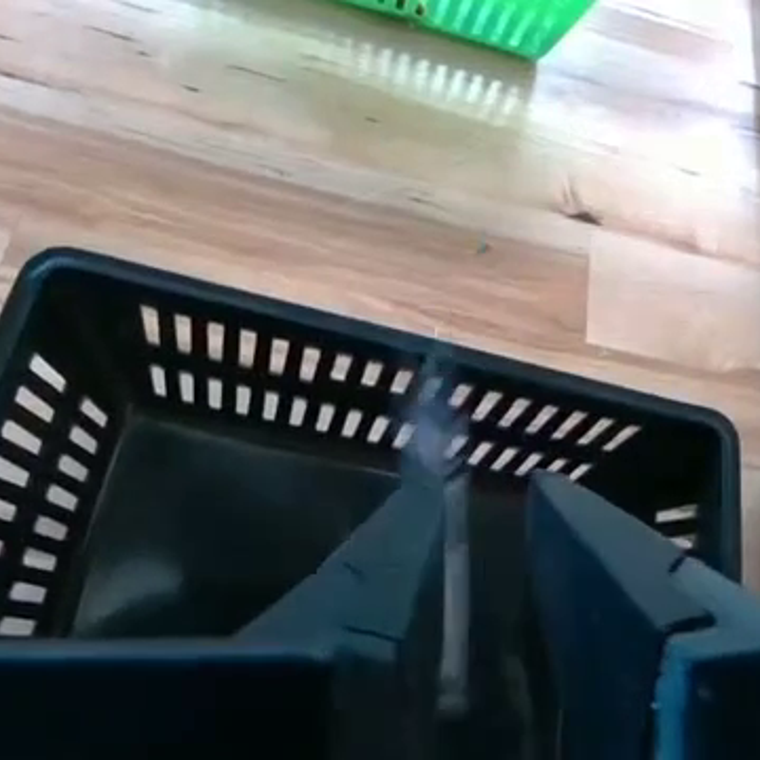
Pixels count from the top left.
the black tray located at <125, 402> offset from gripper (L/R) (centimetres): left 8.7
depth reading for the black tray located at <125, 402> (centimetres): 17.1
